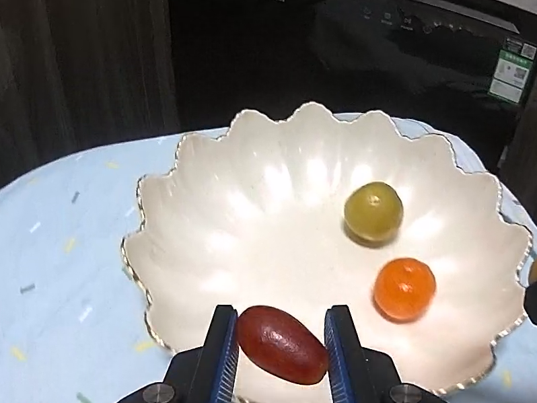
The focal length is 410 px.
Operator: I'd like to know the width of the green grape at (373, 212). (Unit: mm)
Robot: It measures about 48 millimetres.
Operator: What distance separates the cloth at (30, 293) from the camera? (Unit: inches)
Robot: It's about 11.3 inches away.
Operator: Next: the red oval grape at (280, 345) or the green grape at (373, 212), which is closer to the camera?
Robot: Closer: the red oval grape
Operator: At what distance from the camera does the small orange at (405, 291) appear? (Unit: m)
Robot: About 0.267 metres.
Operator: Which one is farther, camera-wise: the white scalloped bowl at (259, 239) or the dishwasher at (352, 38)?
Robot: That's the dishwasher.
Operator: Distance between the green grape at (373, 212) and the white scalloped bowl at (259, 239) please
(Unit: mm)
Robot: Looks like 95 millimetres.
